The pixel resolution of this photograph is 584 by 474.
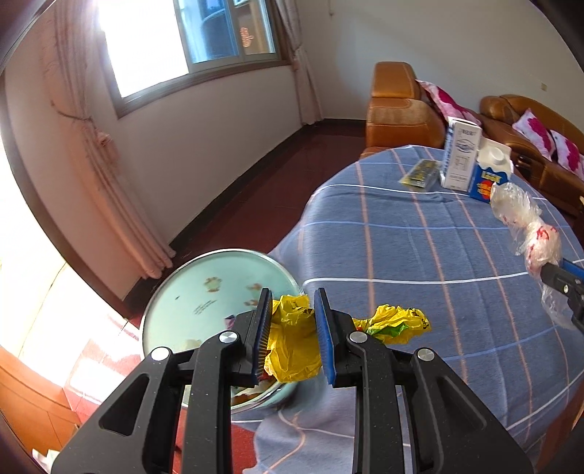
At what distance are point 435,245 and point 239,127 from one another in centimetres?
158.9

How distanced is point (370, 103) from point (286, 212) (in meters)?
0.837

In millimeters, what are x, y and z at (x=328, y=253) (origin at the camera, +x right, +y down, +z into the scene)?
(43, 17, 265)

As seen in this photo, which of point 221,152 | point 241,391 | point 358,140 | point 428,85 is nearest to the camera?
point 241,391

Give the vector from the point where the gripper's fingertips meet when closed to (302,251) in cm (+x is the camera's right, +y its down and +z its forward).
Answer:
(1.3, -2.0, 15.6)

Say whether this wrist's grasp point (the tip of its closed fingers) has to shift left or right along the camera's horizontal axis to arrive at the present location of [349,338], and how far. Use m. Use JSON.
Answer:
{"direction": "right", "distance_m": 0.022}

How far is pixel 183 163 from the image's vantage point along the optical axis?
113.8 centimetres

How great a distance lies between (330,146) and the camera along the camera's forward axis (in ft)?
6.909

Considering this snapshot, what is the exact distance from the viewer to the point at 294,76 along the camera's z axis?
1.935 metres

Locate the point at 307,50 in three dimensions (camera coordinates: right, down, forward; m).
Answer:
(0.174, -2.097, 1.839)

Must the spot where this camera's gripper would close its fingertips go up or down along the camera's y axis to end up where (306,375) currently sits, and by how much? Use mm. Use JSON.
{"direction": "down", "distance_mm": 39}

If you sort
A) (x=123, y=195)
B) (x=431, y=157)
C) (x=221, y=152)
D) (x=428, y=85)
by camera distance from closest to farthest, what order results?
1. (x=431, y=157)
2. (x=123, y=195)
3. (x=428, y=85)
4. (x=221, y=152)

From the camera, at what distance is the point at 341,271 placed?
24.2 centimetres

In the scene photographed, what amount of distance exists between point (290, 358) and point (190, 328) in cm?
28.7

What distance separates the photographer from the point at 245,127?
1.534 metres

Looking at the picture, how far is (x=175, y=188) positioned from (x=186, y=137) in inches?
12.03

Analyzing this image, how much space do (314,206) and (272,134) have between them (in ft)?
5.868

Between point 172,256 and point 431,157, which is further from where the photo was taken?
point 172,256

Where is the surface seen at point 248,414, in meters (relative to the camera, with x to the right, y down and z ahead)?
(-0.080, 0.321, 0.315)

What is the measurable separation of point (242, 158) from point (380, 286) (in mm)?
1605

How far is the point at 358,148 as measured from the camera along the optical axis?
1.996 metres

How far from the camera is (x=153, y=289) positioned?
1.060 meters

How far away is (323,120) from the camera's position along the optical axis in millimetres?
2419

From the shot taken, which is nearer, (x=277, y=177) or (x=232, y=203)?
(x=232, y=203)

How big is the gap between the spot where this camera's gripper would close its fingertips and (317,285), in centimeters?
10.9

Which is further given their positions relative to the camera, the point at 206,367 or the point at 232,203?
the point at 232,203

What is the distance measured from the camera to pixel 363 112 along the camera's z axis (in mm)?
2204
